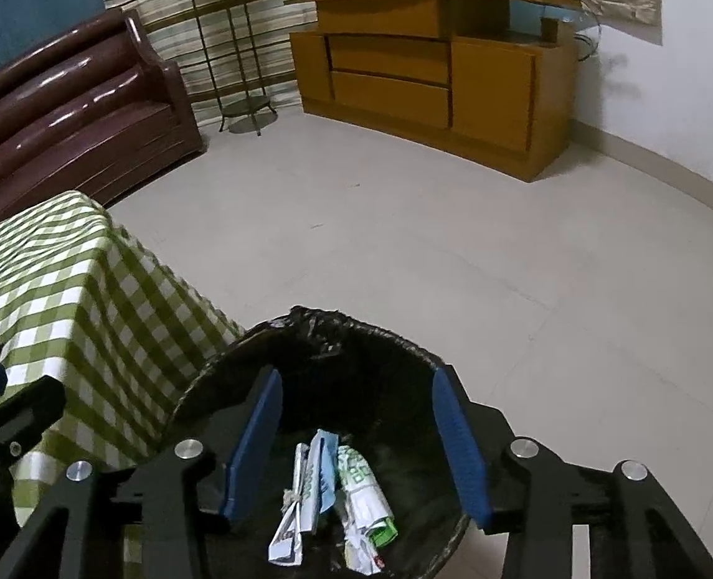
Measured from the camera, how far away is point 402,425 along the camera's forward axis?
0.268 metres

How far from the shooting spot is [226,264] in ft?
3.548

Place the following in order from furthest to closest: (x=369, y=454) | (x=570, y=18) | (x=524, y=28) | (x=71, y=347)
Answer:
(x=524, y=28) > (x=570, y=18) > (x=369, y=454) > (x=71, y=347)

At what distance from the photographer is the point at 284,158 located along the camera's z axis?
4.981 feet

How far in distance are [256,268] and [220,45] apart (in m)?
1.393

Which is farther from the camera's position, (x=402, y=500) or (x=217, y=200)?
(x=217, y=200)

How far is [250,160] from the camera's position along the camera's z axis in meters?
1.557

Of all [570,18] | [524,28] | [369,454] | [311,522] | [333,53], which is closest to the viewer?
[311,522]

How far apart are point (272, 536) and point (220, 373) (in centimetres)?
13.1

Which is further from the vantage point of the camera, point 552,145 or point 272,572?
point 552,145

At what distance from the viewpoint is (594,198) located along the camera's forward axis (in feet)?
3.595

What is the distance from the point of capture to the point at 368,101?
1494mm

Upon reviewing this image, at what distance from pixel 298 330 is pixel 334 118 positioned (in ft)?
5.592

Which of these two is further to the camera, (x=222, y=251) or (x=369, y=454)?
(x=222, y=251)

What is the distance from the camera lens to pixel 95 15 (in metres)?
1.366

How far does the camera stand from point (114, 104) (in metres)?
1.540

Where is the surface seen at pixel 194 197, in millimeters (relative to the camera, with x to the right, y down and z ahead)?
(-644, -365, 1404)

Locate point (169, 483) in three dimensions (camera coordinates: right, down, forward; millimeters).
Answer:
(-36, 38, 61)

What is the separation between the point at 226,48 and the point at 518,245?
1718mm

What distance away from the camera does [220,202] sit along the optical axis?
4.414ft

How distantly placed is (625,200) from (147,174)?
6.563ft

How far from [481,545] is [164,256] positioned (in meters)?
1.183

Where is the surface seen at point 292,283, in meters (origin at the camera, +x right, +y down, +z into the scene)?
(-0.166, -0.015, 0.992)
